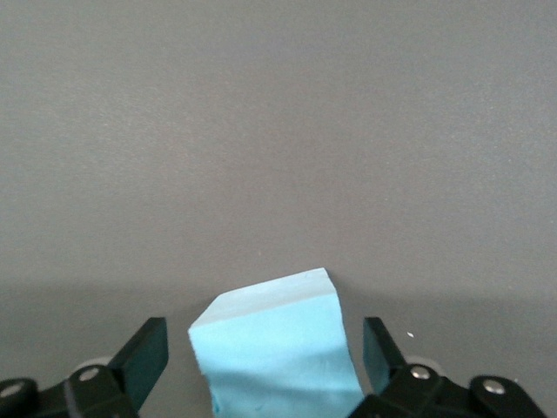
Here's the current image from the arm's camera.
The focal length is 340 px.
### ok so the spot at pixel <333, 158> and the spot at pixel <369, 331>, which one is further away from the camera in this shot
The spot at pixel <333, 158>

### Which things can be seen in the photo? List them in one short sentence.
A light blue block-like object, two black gripper fingers with silver screws, and a tiny white speck are in view.

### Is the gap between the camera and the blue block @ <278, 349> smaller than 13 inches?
Yes

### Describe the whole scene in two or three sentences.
A light blue, block-like object with a paler top edge sits on a plain grey surface between two black gripper fingers. The fingers have visible silver screws and reach in from the bottom corners of the view. The rest of the surface is mostly bare, with a darker shadowed band across the lower part.

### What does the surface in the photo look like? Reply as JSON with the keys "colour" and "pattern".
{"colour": "grey", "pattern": "plain"}

